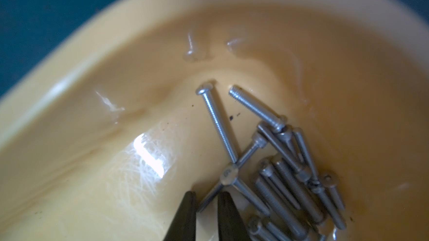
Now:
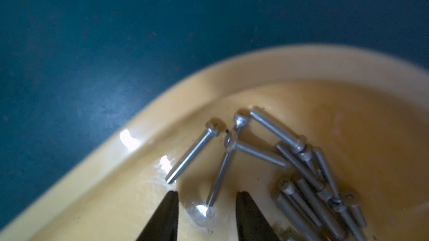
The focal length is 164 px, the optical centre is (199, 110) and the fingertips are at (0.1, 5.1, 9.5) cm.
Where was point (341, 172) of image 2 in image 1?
[320, 153]
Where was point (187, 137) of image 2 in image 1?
[160, 119]
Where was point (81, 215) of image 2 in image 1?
[43, 209]
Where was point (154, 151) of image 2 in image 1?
[123, 134]
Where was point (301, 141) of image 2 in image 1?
[282, 120]
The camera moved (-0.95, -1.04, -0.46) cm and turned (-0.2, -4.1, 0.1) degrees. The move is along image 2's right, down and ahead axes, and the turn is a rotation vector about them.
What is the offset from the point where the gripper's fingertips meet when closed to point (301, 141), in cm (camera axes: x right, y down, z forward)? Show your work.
In image 1: (282, 120)
Lens distortion: small, but non-square pixels can throw off triangulation
Depth ≈ 9.5 cm
Right of the camera = (x - centre x) · depth / focal length = (301 - 199) · 9.5 / 164 = 5.9 cm
Down from the camera = (y - centre y) · depth / focal length = (141 - 110) · 9.5 / 164 = 1.8 cm
From the fingertips = (right, down, depth) - fingertips = (5.9, 1.8, 9.5) - (0.1, 5.1, 9.5) = (5.8, -3.3, 0.0) cm
Would closing now pinch that exact spot? no
